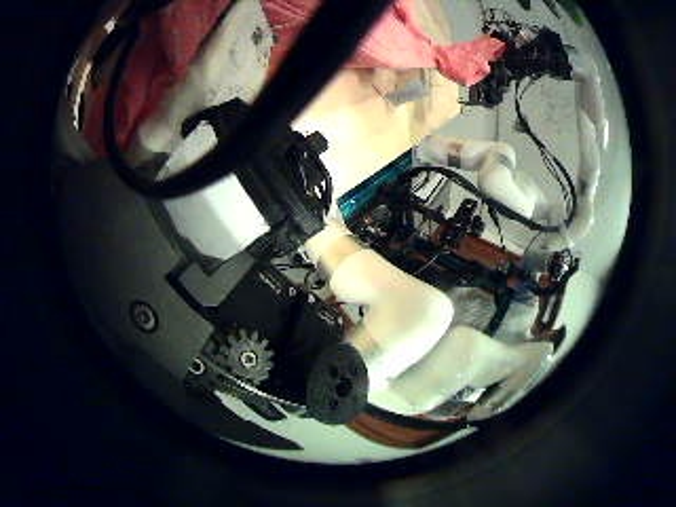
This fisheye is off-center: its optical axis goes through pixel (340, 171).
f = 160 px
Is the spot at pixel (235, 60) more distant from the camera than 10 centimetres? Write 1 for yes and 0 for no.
1
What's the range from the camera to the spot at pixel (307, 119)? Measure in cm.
It's roughly 25.2 centimetres from the lens.
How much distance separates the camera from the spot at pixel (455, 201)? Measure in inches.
It's about 54.0 inches away.
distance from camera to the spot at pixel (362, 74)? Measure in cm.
28.7 centimetres, roughly.
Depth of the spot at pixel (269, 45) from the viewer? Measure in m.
About 0.181 metres from the camera.
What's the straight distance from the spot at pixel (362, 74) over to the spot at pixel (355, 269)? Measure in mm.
~339 millimetres
